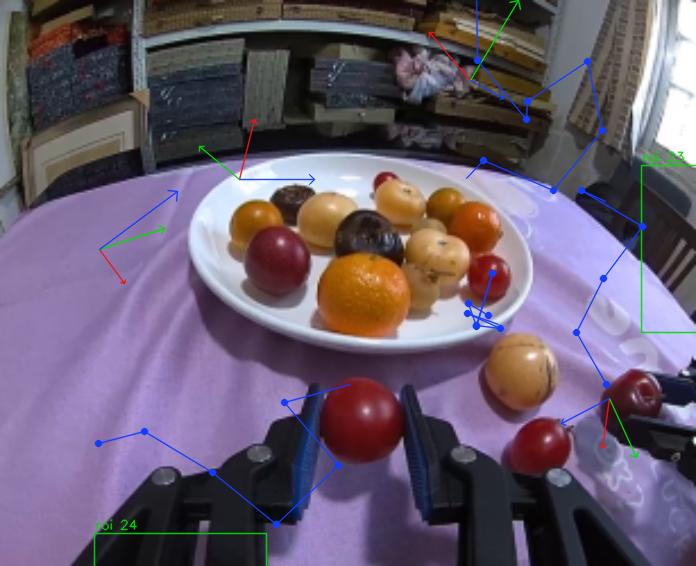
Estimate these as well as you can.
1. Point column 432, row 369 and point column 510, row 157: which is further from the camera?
point column 510, row 157
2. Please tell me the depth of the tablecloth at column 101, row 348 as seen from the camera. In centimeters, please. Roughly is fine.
~16 cm
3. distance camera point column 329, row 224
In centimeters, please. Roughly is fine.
~22 cm
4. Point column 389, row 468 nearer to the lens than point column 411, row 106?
yep
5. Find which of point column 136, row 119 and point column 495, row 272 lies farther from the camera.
point column 136, row 119
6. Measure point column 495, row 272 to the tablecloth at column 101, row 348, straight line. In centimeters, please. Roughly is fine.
~26 cm
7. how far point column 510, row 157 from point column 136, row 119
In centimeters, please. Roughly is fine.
~172 cm
